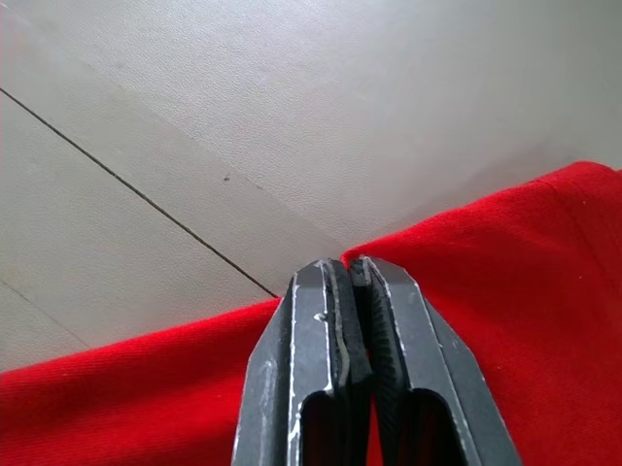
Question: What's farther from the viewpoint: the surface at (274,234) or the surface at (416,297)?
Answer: The surface at (274,234)

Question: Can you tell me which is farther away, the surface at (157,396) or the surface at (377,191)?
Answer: The surface at (377,191)

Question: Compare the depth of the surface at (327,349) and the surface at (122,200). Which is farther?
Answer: The surface at (122,200)

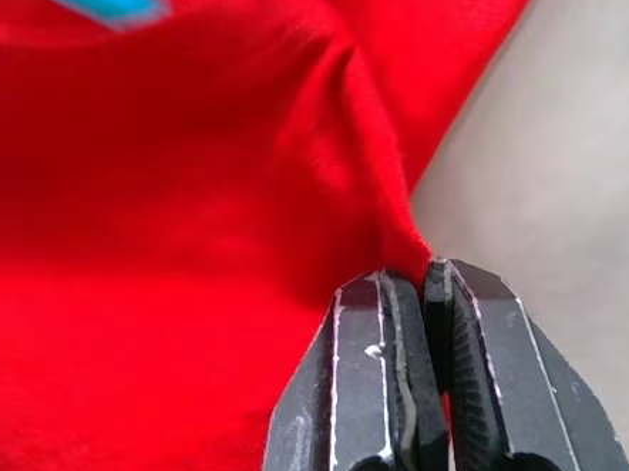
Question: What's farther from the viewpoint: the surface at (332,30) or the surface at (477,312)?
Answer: The surface at (332,30)

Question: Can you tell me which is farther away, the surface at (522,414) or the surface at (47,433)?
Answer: The surface at (47,433)

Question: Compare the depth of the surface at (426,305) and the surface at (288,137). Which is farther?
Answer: The surface at (288,137)

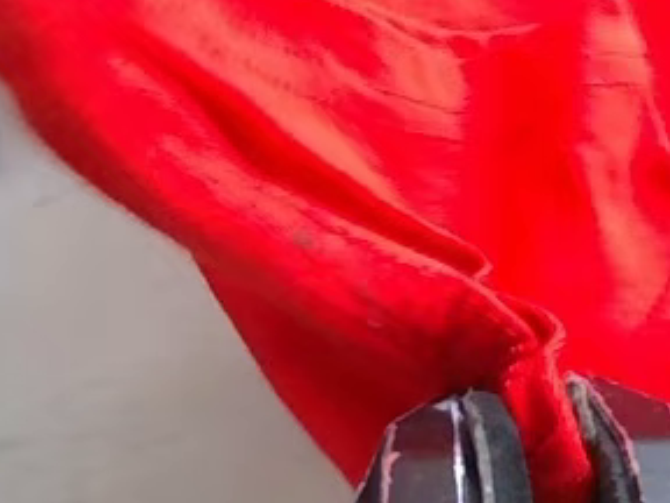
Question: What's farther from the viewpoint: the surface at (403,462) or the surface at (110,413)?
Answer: The surface at (110,413)

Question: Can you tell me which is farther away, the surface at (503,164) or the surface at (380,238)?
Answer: The surface at (503,164)

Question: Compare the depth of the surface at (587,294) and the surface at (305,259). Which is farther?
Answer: The surface at (587,294)

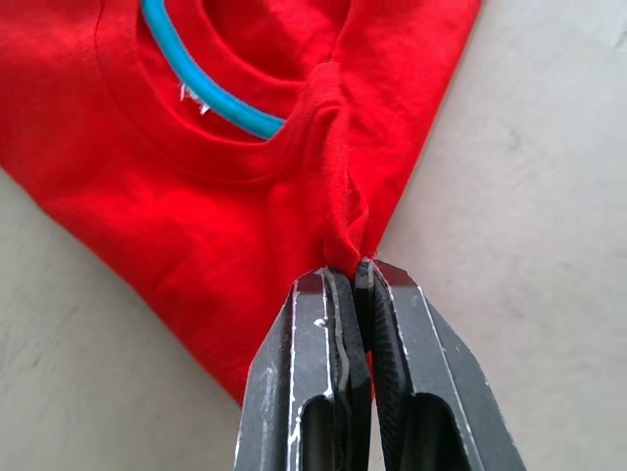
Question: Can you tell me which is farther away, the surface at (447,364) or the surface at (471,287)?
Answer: The surface at (471,287)

